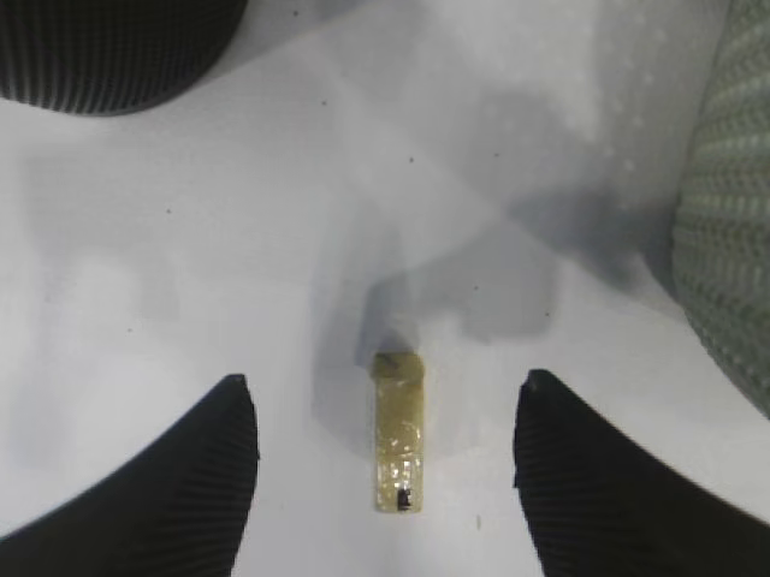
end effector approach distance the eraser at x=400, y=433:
0.007 meters
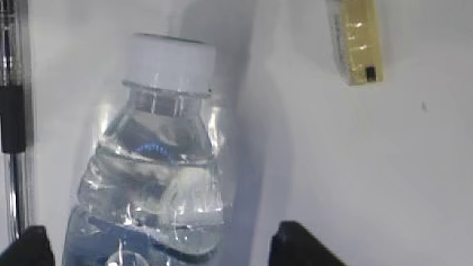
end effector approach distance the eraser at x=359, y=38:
0.089 meters
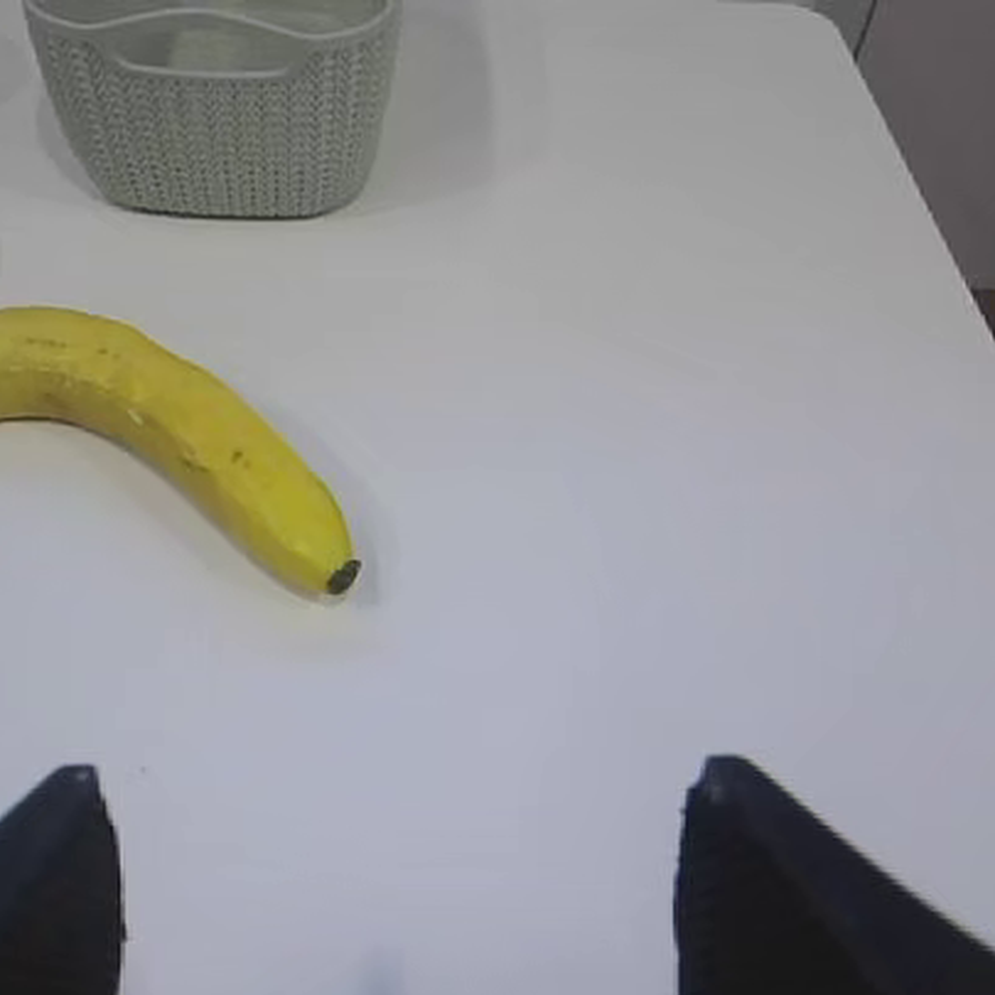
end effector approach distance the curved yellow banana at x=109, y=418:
0.312 meters
